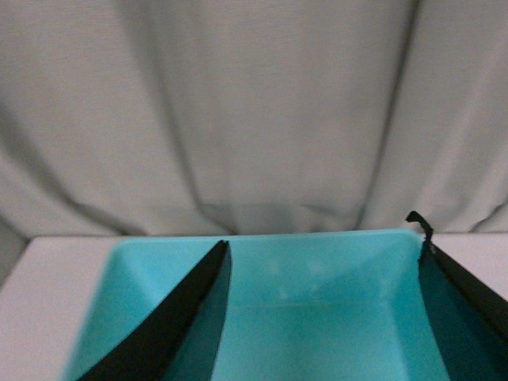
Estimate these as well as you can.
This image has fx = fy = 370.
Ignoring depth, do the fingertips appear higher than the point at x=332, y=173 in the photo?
No.

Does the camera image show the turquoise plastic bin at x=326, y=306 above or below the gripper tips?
Below.

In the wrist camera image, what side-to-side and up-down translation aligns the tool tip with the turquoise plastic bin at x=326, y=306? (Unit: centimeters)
Right 3.2 cm and down 22.1 cm.

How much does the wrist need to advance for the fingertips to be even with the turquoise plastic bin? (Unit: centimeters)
15.7 cm.

